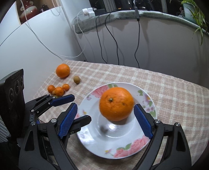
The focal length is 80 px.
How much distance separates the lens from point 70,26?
0.438 metres

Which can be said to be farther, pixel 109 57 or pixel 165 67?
pixel 109 57

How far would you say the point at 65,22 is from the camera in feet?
1.301

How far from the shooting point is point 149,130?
0.060 m

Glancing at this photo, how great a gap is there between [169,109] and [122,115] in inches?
5.26

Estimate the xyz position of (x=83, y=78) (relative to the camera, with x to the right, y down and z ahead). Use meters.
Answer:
(-0.084, -0.015, 0.306)

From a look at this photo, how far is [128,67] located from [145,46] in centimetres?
18.3

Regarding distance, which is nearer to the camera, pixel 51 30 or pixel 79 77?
pixel 79 77

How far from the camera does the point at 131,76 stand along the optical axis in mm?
253

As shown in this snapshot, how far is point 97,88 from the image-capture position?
212mm

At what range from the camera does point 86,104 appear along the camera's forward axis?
195 mm

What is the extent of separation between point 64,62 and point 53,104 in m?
0.391

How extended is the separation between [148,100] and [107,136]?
4.73 inches

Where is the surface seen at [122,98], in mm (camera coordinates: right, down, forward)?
(32, 28, 144)

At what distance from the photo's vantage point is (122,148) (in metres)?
0.111

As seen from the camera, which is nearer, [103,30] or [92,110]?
[92,110]

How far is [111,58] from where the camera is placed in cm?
53.0
